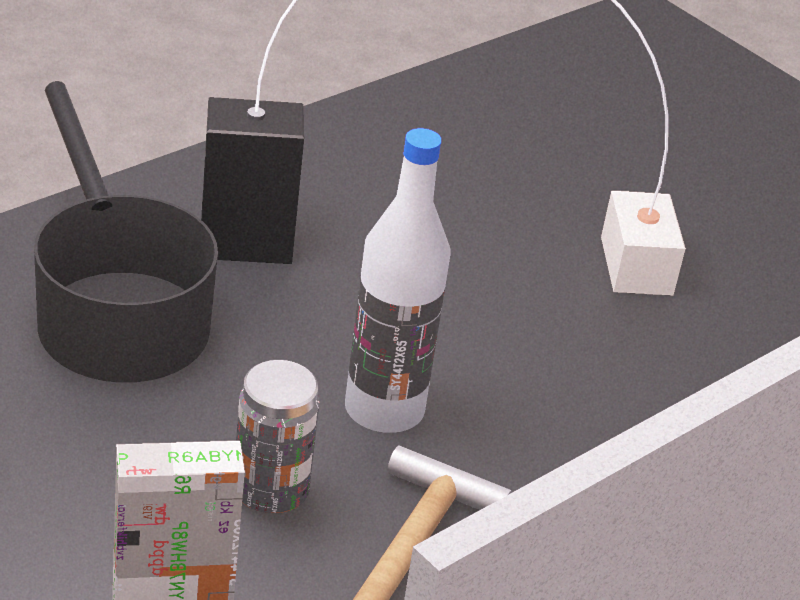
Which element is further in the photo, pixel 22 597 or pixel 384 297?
pixel 384 297

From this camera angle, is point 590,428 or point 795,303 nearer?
point 590,428

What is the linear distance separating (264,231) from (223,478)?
0.504 meters

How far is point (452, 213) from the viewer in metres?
2.029

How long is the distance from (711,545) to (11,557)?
2.167 feet

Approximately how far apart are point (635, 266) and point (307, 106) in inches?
18.05

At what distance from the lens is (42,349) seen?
70.05 inches

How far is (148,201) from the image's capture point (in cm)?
182.7

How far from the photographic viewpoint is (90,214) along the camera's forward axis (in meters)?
1.822

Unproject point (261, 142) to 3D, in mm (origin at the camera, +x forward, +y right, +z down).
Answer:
(1829, -134, -153)

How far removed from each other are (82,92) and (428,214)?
1911 mm

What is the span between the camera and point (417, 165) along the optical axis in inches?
62.49

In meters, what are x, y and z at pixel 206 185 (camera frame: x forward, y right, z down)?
(1.857, -0.191, -0.113)

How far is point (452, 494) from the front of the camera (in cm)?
166.0

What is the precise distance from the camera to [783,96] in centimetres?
230.1

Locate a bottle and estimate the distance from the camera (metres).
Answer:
(400, 299), 1.646 metres

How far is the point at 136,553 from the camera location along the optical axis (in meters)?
1.471

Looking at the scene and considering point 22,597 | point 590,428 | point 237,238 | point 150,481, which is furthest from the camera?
point 237,238

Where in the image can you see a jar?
[277, 434]
